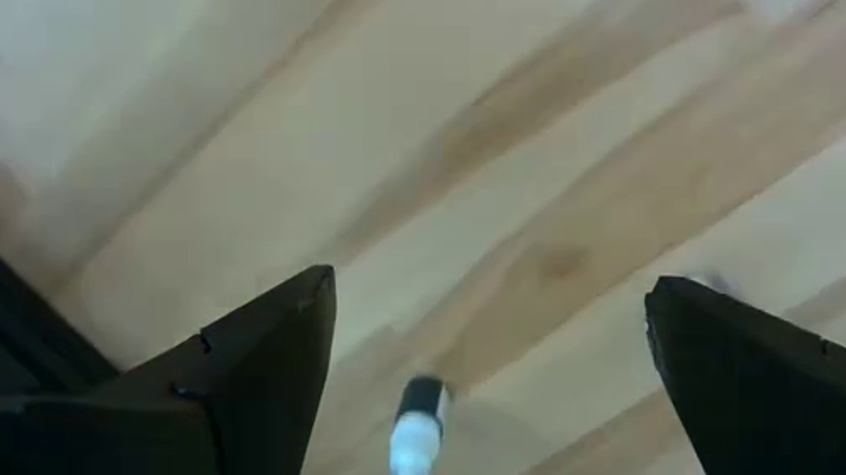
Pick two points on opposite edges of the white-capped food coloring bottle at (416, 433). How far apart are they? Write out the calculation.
Actual size ≈ 1.8 cm
Edge pixels: (392, 428), (441, 440)
Apparent size = √((441 - 392)² + (440 - 428)²) = 50 px
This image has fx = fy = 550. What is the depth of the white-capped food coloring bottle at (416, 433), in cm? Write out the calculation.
Distance = focal length · actual size / apparent size = 550 · 1.8 / 50 = 19.8 cm
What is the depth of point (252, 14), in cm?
19.0
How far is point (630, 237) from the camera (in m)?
0.19
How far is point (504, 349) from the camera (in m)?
0.21
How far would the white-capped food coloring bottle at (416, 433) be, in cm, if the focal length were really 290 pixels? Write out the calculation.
Distance = focal length · actual size / apparent size = 290 · 1.8 / 50 = 10.4 cm
